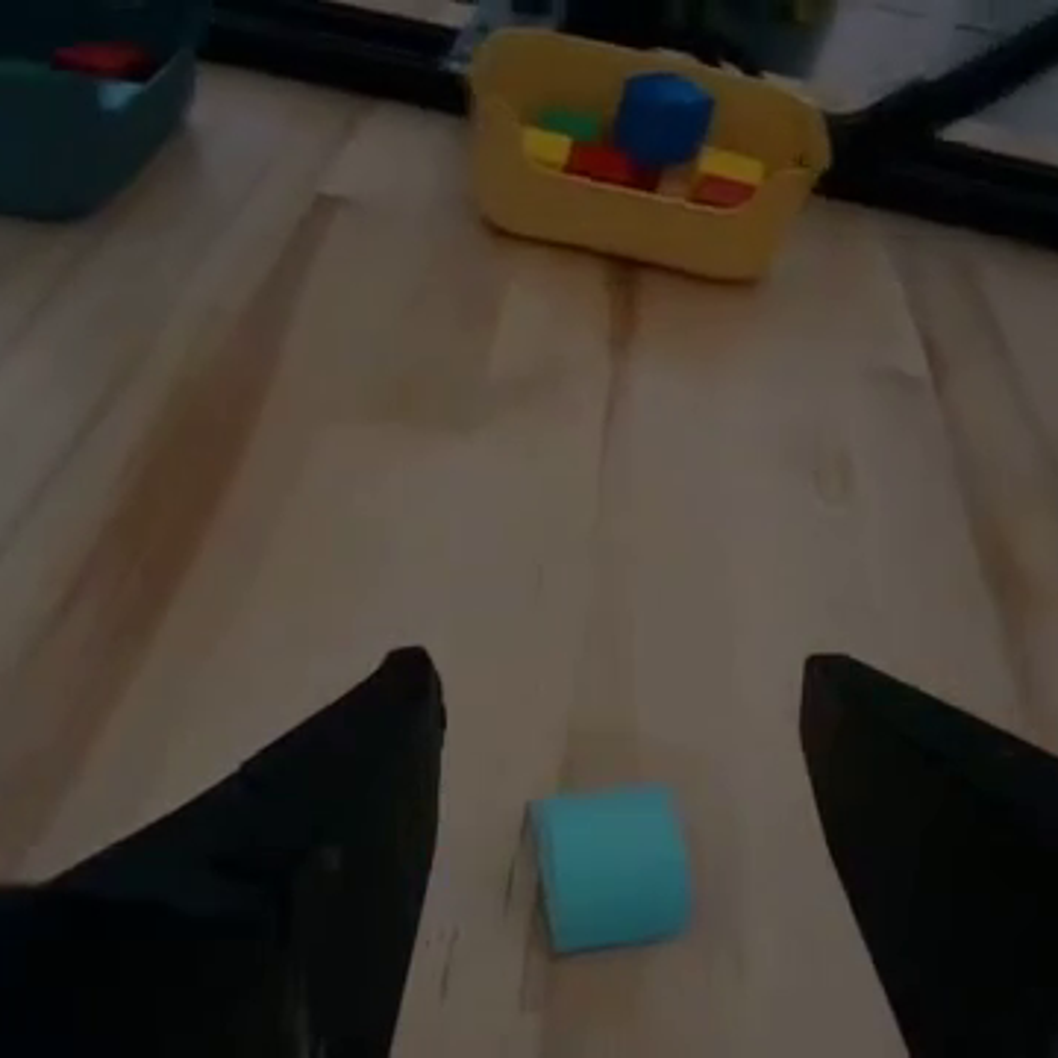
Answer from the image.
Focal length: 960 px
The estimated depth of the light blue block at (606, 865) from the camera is 20 cm.
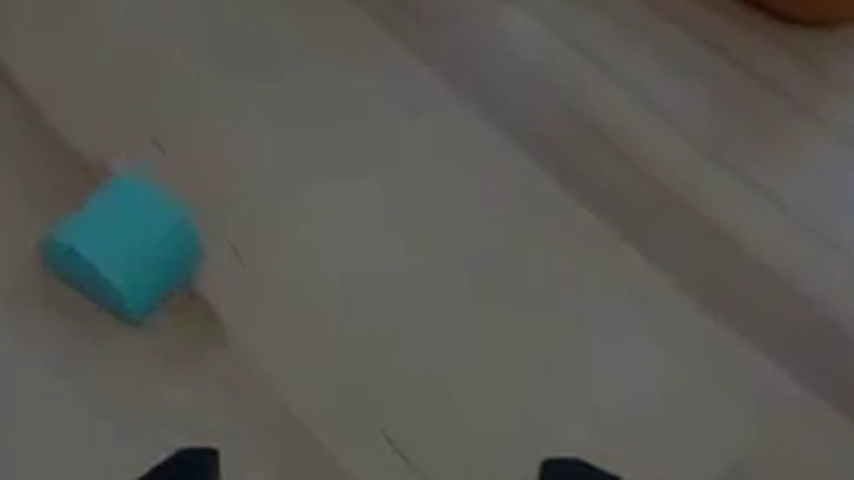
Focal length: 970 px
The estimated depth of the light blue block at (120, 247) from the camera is 25 cm.
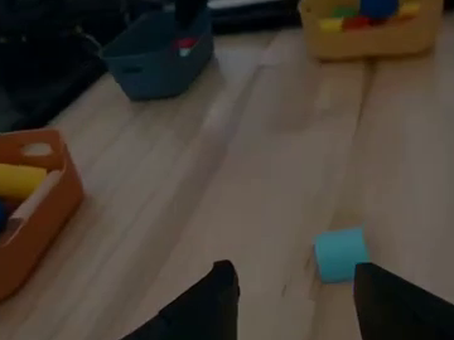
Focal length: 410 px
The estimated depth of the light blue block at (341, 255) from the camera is 24 cm.
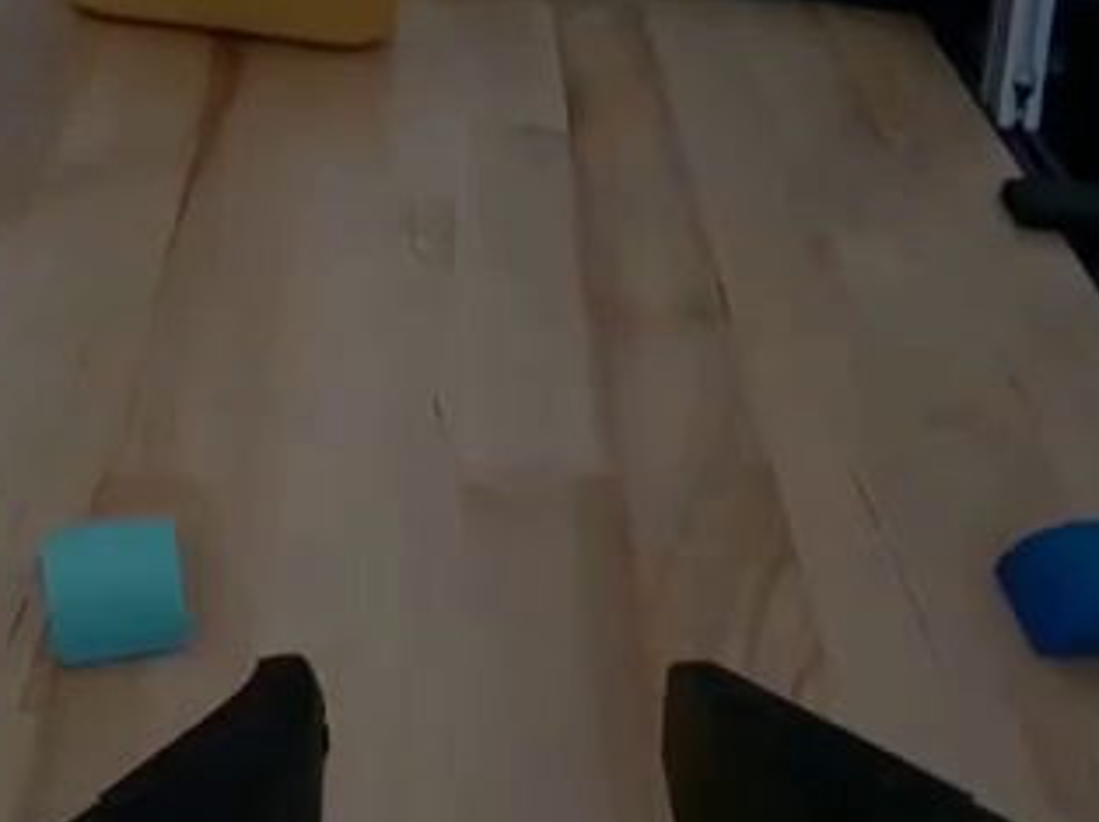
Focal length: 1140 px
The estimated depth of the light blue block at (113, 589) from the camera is 25 cm.
